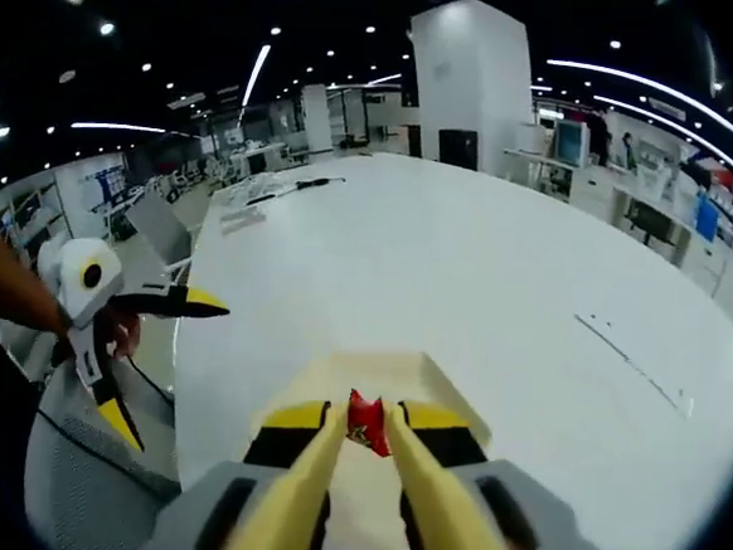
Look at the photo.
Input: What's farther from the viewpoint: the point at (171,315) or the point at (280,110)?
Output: The point at (280,110)
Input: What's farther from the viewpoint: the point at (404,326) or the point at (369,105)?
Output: The point at (369,105)
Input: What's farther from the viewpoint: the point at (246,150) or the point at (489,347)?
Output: The point at (246,150)
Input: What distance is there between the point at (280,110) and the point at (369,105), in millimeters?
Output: Around 2223 mm
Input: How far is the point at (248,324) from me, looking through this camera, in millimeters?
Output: Around 375 mm
